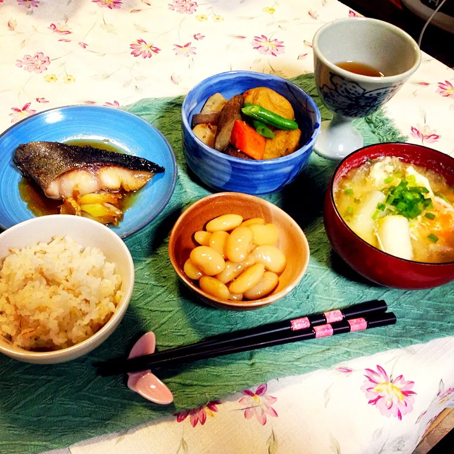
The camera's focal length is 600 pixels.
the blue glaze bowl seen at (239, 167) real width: 113mm.
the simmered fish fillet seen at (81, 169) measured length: 123mm.
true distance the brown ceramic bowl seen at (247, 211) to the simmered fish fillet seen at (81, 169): 143mm.
